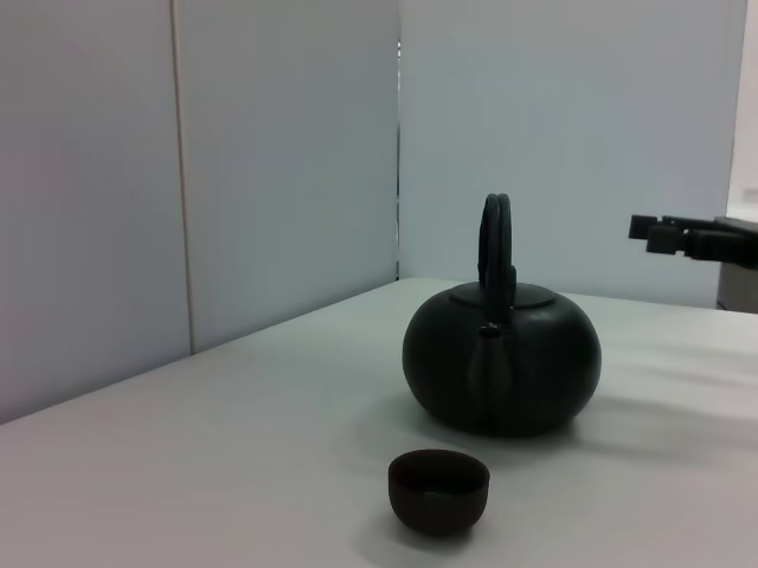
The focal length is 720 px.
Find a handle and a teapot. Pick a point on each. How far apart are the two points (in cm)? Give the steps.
Handle: pixel (495, 269), depth: about 44.5 cm
Teapot: pixel (501, 354), depth: about 40.6 cm
Gap in the image plane: about 4.9 cm
Depth gap = 44.5 - 40.6 = 3.9 cm
Total distance = sqrt(gap in the image plane^2 + depth gap^2) = sqrt(4.9^2 + 3.9^2) = 6.3 cm
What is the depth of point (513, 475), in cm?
42.4
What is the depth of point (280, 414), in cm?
51.9
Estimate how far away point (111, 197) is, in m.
0.564
